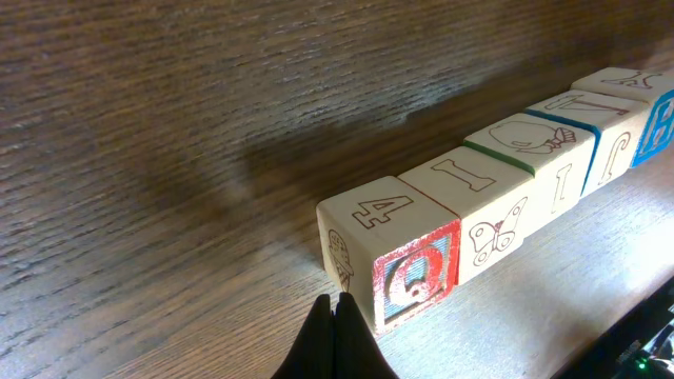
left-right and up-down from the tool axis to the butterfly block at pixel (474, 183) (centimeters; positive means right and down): +4.2, -2.9
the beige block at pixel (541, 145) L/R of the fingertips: right
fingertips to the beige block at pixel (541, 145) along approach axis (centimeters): 3.5
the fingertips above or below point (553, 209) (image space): below
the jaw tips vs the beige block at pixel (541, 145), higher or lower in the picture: lower
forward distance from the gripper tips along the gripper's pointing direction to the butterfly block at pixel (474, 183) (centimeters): 2.3
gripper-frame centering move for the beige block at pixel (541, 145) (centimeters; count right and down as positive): +6.7, -3.7
